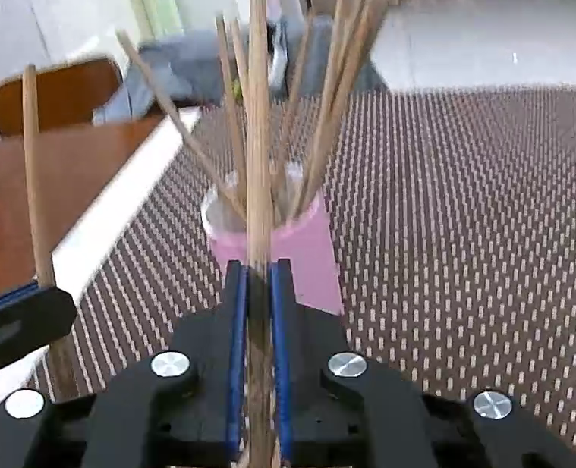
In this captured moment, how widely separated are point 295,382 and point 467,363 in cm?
25.6

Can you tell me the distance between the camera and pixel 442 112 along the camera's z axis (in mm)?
545

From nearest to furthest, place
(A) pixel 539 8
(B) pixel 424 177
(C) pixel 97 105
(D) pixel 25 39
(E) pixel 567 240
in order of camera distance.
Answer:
(E) pixel 567 240 < (B) pixel 424 177 < (C) pixel 97 105 < (D) pixel 25 39 < (A) pixel 539 8

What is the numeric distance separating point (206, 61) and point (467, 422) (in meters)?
0.790

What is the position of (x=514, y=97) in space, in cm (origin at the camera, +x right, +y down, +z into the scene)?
(29.5, -16.4, 53.5)

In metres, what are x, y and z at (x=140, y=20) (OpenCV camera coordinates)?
(-0.704, -1.007, 1.999)

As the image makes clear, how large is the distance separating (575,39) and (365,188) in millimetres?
2598

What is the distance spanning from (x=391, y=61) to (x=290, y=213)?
8.070 ft

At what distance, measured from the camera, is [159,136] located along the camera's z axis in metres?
0.656

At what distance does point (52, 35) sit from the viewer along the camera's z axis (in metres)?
1.337

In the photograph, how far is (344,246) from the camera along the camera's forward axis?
1.354ft

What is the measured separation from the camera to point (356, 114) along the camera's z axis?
58.9 centimetres

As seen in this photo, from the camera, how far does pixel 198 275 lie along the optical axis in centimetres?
41.7

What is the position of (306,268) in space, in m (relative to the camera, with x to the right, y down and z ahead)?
(0.012, 0.022, 0.291)

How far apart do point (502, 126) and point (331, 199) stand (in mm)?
227

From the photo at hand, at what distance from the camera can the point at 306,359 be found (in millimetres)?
87

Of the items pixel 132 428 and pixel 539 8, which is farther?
pixel 539 8

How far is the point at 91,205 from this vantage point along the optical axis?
54.6cm

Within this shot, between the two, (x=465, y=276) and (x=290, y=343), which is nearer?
(x=290, y=343)

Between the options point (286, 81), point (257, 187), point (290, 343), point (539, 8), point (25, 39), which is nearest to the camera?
point (290, 343)

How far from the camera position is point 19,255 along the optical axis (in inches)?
19.54

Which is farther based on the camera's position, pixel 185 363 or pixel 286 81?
pixel 286 81

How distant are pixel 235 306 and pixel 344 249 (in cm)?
31.2
